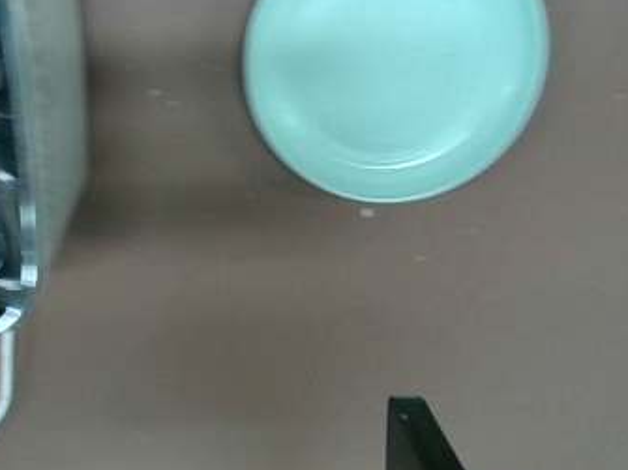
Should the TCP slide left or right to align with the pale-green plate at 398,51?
Right, I think.
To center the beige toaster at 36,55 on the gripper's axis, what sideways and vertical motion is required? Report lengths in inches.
The gripper should go 3.1 in left and 3.4 in up.
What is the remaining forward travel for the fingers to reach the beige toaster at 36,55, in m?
Something like 0.191 m.
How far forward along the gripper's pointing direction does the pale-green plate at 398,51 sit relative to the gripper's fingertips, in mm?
343 mm in the pointing direction.
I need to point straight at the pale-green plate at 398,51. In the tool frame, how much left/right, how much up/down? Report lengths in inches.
Shift 5.1 in right and 3.6 in up.
